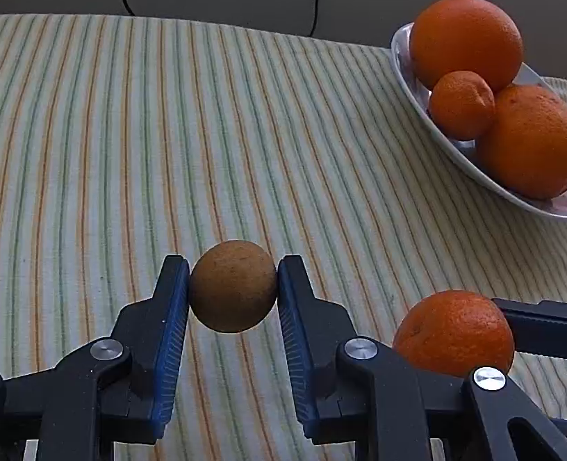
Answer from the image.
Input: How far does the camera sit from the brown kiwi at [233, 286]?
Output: 11.2 centimetres
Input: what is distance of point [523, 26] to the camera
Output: 54.1 centimetres
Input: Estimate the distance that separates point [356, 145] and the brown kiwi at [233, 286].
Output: 14.0 centimetres
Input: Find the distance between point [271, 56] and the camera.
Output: 24.7 centimetres
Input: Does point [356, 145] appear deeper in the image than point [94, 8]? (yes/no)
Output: no
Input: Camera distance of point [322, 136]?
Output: 22.3 centimetres
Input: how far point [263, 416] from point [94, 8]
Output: 42.5 centimetres
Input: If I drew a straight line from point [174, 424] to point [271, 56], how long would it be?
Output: 21.1 centimetres
